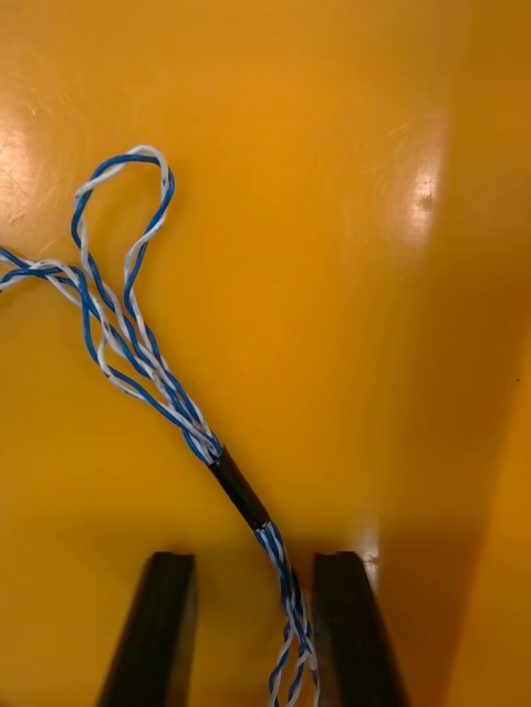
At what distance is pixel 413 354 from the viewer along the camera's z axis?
9.5 cm

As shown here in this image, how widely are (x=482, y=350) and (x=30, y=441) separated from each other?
0.100 m

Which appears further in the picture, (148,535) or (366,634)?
(148,535)

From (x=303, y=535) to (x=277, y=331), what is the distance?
50mm

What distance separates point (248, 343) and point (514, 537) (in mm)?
81

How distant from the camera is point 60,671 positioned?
109mm

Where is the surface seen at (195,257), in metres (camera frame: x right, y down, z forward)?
(-0.012, -0.019, 0.087)

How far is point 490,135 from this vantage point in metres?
0.085

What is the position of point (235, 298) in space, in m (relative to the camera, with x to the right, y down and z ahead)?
(-0.004, -0.011, 0.089)

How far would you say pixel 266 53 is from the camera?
7.9cm

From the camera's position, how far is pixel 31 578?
102mm

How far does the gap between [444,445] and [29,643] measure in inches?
4.38

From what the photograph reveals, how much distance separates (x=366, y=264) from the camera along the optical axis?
89mm

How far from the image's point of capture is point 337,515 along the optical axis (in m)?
0.103

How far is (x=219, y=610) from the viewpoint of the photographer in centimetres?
10.7

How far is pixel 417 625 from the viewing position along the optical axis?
0.365ft

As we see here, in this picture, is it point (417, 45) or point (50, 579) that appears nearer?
point (417, 45)

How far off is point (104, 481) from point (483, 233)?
0.317 feet

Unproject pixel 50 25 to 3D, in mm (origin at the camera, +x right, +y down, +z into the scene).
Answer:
(-36, -58, 76)

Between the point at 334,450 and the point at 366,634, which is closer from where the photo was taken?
the point at 366,634
